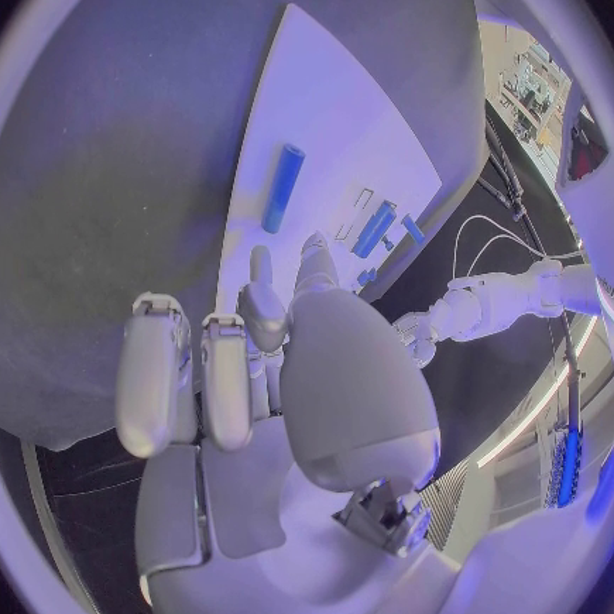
From where the picture was taken, point (212, 188) is about 0.10 metres away.
The straight-line distance between point (212, 188) and point (428, 346) is 0.46 metres.
The camera sees point (347, 283) at a depth of 0.36 metres.
